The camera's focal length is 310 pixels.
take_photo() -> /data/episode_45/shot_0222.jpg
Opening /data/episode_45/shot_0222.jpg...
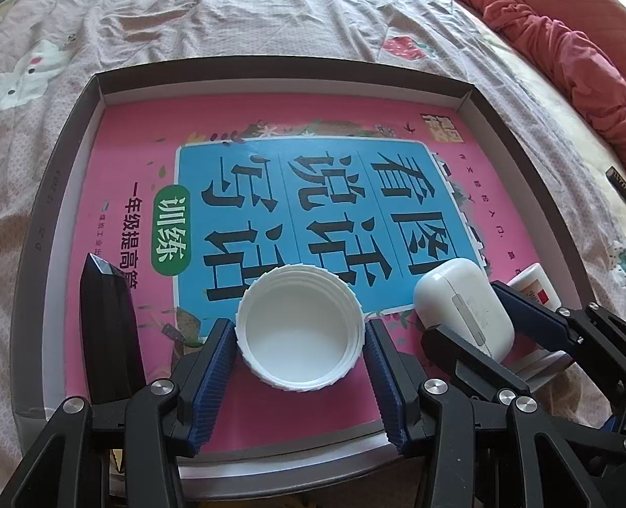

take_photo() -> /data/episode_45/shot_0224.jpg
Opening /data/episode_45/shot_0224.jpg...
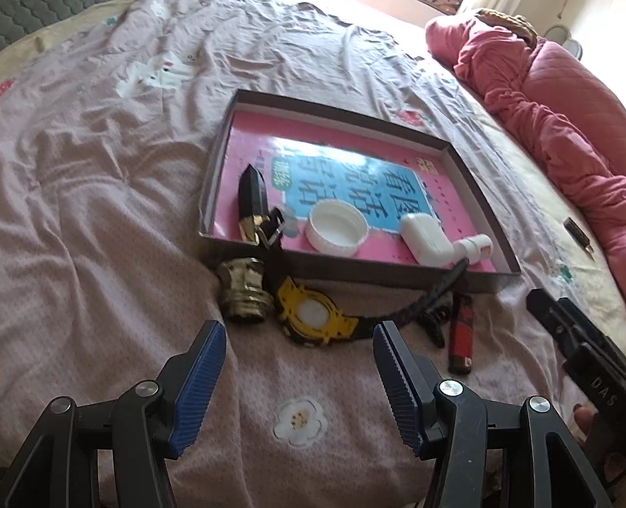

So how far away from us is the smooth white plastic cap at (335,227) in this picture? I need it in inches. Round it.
Seen from the camera, the smooth white plastic cap at (335,227) lies at a depth of 10 inches.
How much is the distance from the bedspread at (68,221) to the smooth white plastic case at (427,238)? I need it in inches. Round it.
Going straight from the bedspread at (68,221) to the smooth white plastic case at (427,238) covers 12 inches.
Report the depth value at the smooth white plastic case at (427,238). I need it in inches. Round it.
From where the picture was taken, the smooth white plastic case at (427,238) is about 10 inches away.
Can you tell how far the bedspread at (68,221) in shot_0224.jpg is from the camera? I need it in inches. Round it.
By my estimate, the bedspread at (68,221) in shot_0224.jpg is 8 inches from the camera.
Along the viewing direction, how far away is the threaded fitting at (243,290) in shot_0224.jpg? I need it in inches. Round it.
Seen from the camera, the threaded fitting at (243,290) in shot_0224.jpg lies at a depth of 8 inches.
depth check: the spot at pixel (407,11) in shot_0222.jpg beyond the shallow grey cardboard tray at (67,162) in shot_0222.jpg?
Yes
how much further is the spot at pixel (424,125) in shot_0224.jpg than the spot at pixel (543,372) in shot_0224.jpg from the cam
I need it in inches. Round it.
The front-to-back separation from the spot at pixel (543,372) in shot_0224.jpg back to the spot at pixel (424,125) in shot_0224.jpg is 9 inches.
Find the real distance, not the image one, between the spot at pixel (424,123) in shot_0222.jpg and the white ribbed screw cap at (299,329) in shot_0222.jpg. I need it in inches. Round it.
A string stretched from the spot at pixel (424,123) in shot_0222.jpg to the white ribbed screw cap at (299,329) in shot_0222.jpg would measure 8 inches.
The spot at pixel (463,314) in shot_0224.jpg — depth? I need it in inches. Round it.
The camera sees the spot at pixel (463,314) in shot_0224.jpg at a depth of 10 inches.
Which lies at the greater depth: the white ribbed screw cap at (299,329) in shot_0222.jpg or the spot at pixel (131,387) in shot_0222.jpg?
Checking the white ribbed screw cap at (299,329) in shot_0222.jpg against the spot at pixel (131,387) in shot_0222.jpg, the farther from the camera turns out to be the white ribbed screw cap at (299,329) in shot_0222.jpg.
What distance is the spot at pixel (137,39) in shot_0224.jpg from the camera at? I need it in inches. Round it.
The spot at pixel (137,39) in shot_0224.jpg has a depth from the camera of 15 inches.
